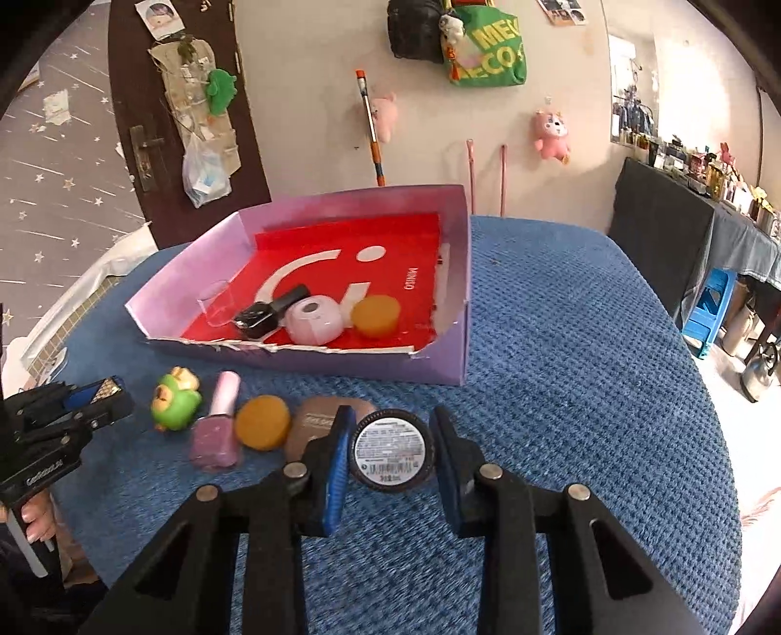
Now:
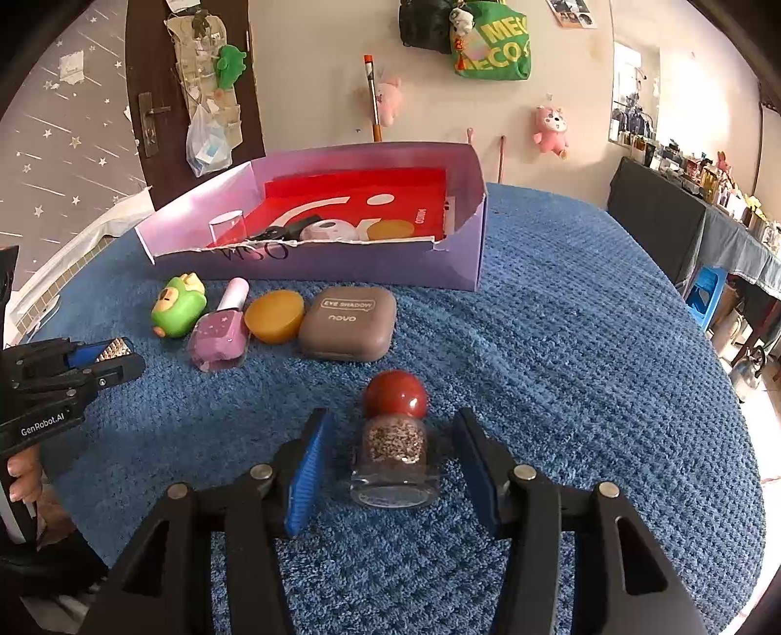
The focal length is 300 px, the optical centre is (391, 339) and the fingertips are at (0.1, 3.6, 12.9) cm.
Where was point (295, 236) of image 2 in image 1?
[280, 316]
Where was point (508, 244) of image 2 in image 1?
[503, 311]
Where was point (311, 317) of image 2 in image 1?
[293, 436]
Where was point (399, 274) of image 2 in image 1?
[381, 374]
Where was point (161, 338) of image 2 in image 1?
[163, 432]
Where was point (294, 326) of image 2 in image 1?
[281, 438]
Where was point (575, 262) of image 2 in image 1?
[575, 327]
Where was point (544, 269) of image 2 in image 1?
[539, 344]
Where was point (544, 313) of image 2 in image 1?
[531, 409]
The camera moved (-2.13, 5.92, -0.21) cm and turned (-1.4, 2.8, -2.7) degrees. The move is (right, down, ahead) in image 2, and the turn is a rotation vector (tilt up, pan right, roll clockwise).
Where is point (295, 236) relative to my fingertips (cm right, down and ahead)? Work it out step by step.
In image 1: (280, 316)
Lens distortion: too large to triangulate
Estimated depth ≈ 24.8 cm
Right of the camera ≈ -8.6 cm
Down from the camera ≈ -9.2 cm
From the fingertips = (right, down, depth) − fingertips = (-8.6, -9.2, 24.8) − (0.1, 3.6, 12.9) = (-8.7, -12.8, 11.9) cm
Between the fingers? no
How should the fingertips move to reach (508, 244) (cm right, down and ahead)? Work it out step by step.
In image 1: (503, 311)
Lens distortion: too large to triangulate
Estimated depth ≈ 24.1 cm
Right of the camera ≈ 10.3 cm
Down from the camera ≈ -8.4 cm
From the fingertips = (right, down, depth) − fingertips = (10.3, -8.4, 24.1) − (0.1, 3.6, 12.9) = (10.2, -12.0, 11.2) cm
Between the fingers? no
